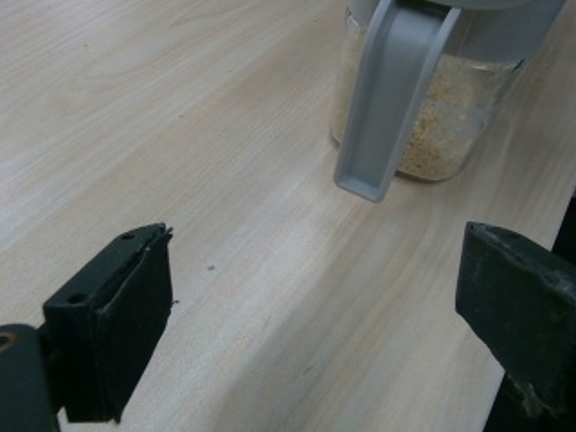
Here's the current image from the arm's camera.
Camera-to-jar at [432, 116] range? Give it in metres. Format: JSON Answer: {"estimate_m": 0.158}
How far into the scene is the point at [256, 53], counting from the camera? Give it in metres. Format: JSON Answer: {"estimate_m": 0.252}
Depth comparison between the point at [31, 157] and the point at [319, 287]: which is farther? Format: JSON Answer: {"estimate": "point at [31, 157]"}
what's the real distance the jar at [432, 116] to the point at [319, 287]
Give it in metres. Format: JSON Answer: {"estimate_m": 0.083}
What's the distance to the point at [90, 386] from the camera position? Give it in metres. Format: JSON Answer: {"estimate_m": 0.064}
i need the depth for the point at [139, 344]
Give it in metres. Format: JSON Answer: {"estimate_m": 0.076}
